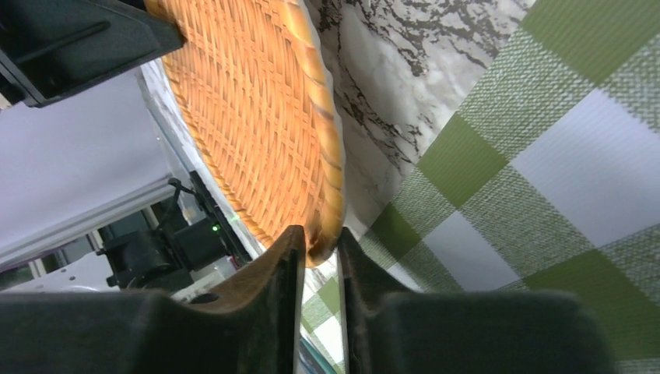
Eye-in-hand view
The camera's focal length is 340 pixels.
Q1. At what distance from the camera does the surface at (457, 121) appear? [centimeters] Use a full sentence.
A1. The surface at (457, 121) lies at roughly 8.5 cm from the camera.

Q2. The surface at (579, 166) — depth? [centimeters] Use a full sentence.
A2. Measured from the camera, the surface at (579, 166) is 6.7 cm away.

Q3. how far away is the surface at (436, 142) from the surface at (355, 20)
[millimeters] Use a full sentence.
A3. As the crow flies, the surface at (355, 20) to the surface at (436, 142) is 44 mm.

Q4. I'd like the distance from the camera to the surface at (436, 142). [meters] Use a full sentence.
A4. The camera is separated from the surface at (436, 142) by 0.094 m.

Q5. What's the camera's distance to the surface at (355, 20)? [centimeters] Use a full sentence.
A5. The camera sees the surface at (355, 20) at a depth of 10.1 cm.

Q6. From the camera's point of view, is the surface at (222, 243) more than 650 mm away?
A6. no

